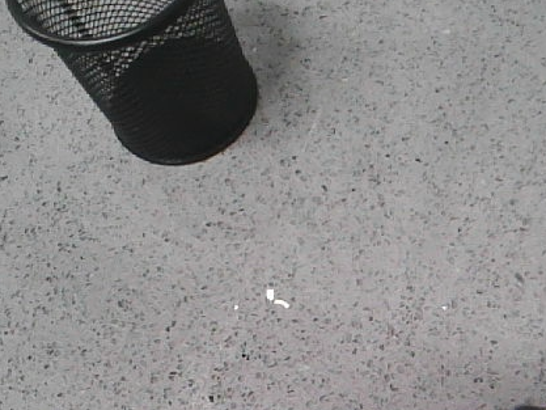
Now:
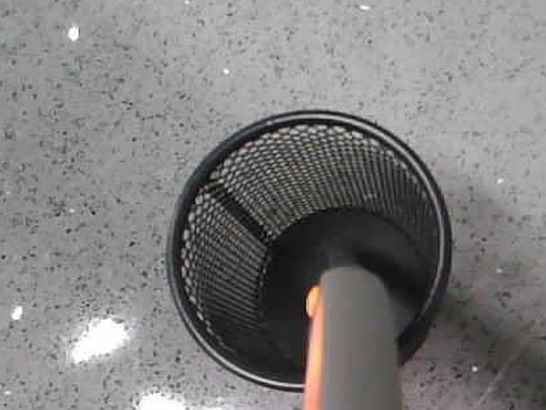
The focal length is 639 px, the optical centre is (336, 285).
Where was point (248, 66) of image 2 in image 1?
out of view
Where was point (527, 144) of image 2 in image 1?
out of view
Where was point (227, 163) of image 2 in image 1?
out of view
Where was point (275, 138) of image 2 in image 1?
out of view
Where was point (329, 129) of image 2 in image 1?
out of view
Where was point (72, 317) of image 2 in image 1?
out of view
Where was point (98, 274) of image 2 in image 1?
out of view
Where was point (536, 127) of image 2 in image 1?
out of view
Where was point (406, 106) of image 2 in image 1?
out of view
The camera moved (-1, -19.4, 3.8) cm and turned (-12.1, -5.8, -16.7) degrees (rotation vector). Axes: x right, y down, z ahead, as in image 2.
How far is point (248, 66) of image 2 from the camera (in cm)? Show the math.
In image 1: out of view, so can't triangulate
Depth by eye ~ 32.0 cm
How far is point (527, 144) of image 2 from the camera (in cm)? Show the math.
In image 1: out of view, so can't triangulate
Depth by eye ~ 29.4 cm
